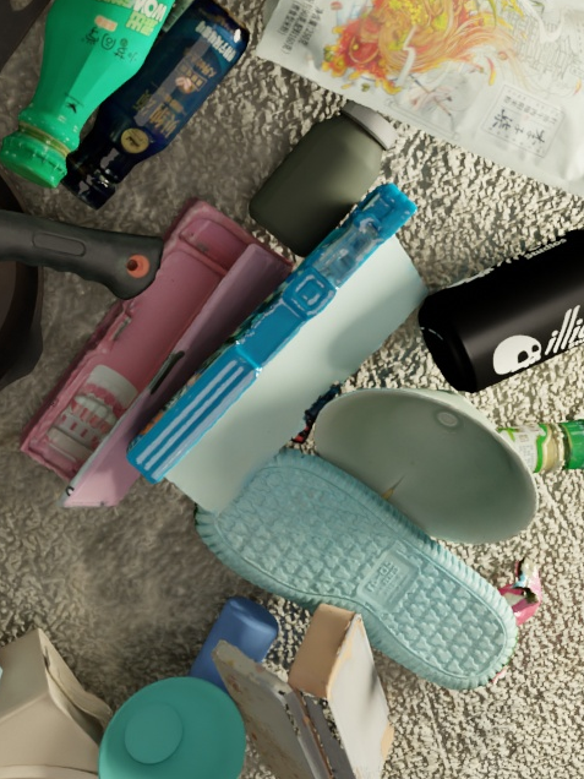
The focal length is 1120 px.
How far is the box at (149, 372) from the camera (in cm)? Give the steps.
Endpoints: (253, 236), (61, 501)
Actual size ≈ 23.4 cm
Size in the image = √((253 - 61)² + (501 - 236)²) = 327 px
Distance = focal length × actual size / size in the image = 1120 × 23.4 / 327 = 80.1 cm
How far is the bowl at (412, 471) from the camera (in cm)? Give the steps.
Endpoints: (344, 394), (527, 527)
Actual size ≈ 17.0 cm
Size in the image = √((527 - 344)² + (527 - 394)²) = 226 px
Distance = focal length × actual size / size in the image = 1120 × 17.0 / 226 = 84.2 cm
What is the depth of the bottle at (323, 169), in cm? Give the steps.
Endpoints: (379, 113), (273, 236)
Actual size ≈ 11.4 cm
Size in the image = √((379 - 273)² + (236 - 113)²) = 162 px
Distance = focal length × actual size / size in the image = 1120 × 11.4 / 162 = 78.8 cm
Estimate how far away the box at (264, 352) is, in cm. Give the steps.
Endpoints: (415, 205), (150, 481)
Actual size ≈ 26.8 cm
Size in the image = √((415 - 150)² + (481 - 205)²) = 383 px
Distance = focal length × actual size / size in the image = 1120 × 26.8 / 383 = 78.4 cm
